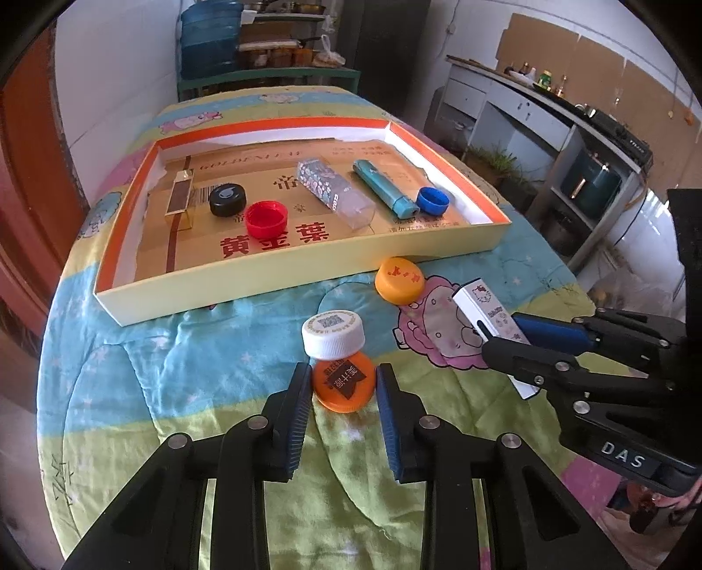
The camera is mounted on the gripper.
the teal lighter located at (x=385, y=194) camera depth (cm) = 21.9
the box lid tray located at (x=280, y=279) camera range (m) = 0.150
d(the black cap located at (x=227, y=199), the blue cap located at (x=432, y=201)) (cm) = 18.4
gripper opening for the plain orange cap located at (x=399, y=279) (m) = 0.030
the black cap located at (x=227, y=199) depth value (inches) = 7.1
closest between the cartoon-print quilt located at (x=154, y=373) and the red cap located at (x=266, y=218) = cartoon-print quilt
